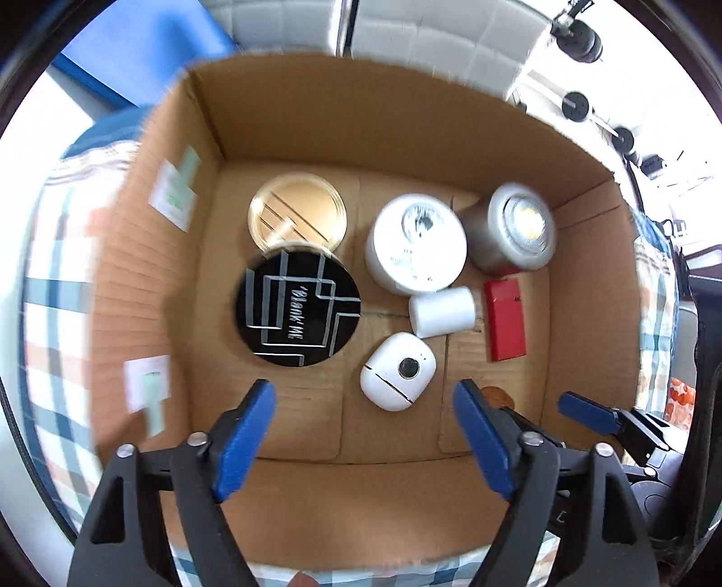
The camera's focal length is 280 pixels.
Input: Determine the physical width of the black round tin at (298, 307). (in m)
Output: It's about 0.073m across.
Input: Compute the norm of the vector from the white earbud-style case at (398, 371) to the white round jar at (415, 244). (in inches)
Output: My estimate is 3.4in.
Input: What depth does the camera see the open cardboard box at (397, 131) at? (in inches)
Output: 6.3in or so.
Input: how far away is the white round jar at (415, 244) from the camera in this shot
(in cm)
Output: Close to 17.5cm.
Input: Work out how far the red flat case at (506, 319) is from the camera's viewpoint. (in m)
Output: Close to 0.212m.
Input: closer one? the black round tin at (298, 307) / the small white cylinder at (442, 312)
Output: It looks like the black round tin is nearer.
